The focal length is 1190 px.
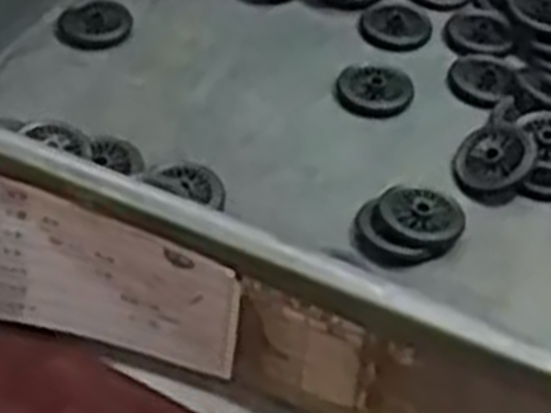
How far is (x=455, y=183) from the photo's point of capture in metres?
0.565

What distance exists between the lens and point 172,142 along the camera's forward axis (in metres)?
0.571

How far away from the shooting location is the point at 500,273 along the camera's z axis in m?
0.522

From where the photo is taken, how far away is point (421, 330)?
394 millimetres

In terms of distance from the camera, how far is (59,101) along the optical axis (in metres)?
0.596

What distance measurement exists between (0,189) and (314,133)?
19.2 cm

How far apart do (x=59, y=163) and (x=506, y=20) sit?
1.034 ft

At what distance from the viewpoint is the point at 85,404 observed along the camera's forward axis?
1.510 ft

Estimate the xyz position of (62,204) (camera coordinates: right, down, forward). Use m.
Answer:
(-0.078, -0.001, 0.432)

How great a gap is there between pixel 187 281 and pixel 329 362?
0.059 meters

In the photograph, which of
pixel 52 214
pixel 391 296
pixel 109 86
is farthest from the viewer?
pixel 109 86

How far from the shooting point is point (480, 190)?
1.833ft

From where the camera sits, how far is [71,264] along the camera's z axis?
0.452m

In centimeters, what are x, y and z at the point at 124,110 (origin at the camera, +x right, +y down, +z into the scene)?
(-7.5, -4.7, 58.6)

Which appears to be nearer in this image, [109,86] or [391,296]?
[391,296]

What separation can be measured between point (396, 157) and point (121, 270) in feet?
0.590

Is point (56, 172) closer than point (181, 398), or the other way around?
point (56, 172)

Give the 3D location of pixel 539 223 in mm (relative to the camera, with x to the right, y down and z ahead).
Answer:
(119, 7, 547)

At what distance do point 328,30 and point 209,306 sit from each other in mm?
248

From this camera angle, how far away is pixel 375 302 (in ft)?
1.291

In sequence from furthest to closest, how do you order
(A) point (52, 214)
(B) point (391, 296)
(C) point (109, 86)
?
(C) point (109, 86) > (A) point (52, 214) > (B) point (391, 296)

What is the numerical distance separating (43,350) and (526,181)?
0.765 feet
